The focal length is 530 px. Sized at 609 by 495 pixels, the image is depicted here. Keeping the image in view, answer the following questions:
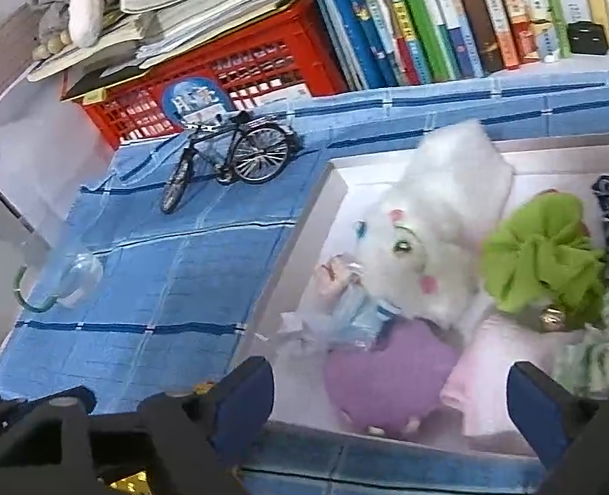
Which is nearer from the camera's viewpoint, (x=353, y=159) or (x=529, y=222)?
(x=529, y=222)

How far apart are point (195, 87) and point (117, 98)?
13.5 cm

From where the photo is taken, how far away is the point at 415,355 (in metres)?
0.279

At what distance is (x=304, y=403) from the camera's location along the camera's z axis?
1.056ft

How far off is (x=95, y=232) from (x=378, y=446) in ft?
1.582

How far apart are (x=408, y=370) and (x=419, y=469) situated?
0.180ft

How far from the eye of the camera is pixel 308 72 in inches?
20.22

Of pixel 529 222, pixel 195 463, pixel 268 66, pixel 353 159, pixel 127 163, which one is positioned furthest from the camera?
pixel 127 163

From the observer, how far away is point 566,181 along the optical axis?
1.105 ft

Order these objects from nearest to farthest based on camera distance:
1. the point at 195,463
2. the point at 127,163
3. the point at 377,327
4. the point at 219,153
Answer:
1. the point at 195,463
2. the point at 377,327
3. the point at 219,153
4. the point at 127,163

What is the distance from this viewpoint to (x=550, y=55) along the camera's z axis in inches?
18.08

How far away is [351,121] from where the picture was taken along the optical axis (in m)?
0.517

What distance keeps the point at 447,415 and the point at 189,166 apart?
0.393 metres

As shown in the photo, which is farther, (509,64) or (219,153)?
(219,153)

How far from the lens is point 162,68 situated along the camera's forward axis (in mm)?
568

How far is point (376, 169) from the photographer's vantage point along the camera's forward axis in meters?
0.419

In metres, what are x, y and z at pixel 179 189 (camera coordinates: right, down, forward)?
(-0.133, -0.060, 0.554)

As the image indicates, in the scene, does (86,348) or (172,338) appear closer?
(172,338)

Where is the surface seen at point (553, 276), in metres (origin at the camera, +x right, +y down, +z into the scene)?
(0.121, 0.015, 0.241)

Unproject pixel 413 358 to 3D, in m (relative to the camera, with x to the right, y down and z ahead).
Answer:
(0.057, 0.060, 0.279)

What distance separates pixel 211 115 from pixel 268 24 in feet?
0.566

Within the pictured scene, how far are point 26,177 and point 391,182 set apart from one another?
1.562 feet

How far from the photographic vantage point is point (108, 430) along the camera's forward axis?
0.081 m
